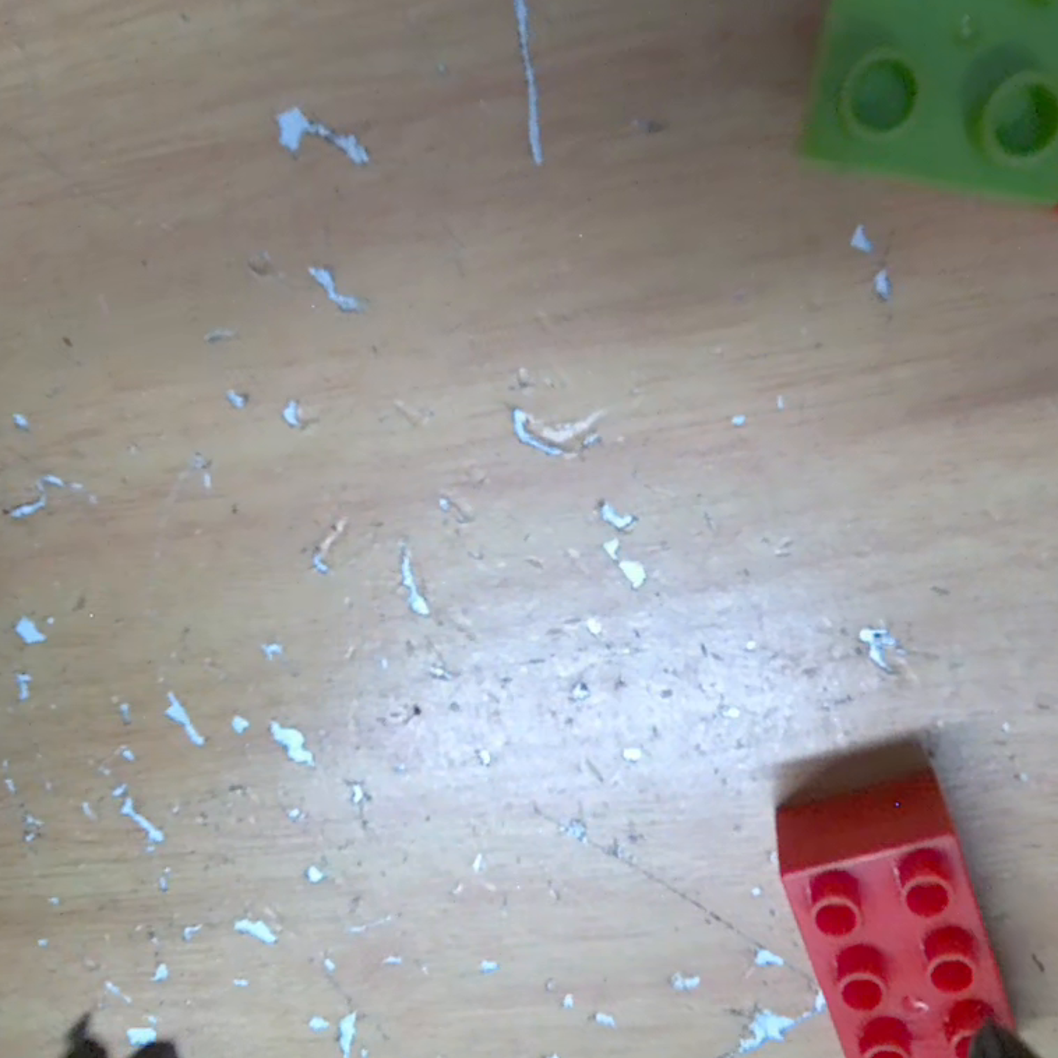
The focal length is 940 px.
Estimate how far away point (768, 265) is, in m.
0.154
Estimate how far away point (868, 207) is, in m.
0.149
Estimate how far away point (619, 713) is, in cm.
18.4
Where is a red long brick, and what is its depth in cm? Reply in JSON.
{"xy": [895, 955], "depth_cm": 17.0}
